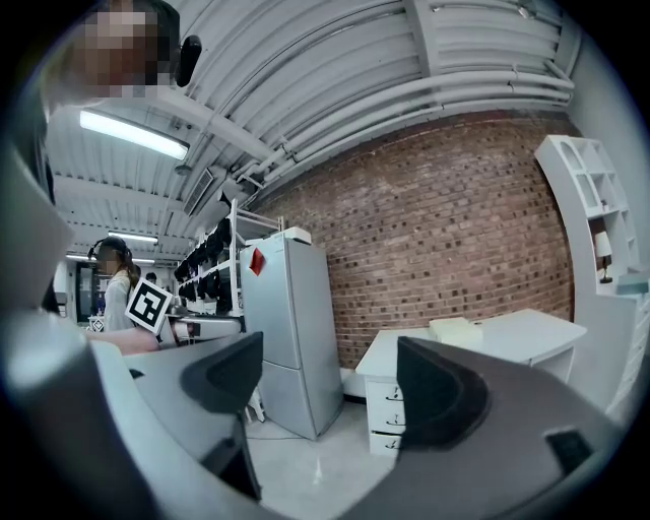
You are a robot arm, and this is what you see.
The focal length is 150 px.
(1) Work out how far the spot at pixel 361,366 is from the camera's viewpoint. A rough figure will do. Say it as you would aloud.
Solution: Sixty-seven centimetres.
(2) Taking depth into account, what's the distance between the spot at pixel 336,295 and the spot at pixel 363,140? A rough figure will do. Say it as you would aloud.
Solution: One hundred sixty-two centimetres.
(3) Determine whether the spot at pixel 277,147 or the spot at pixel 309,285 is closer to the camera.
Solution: The spot at pixel 309,285.
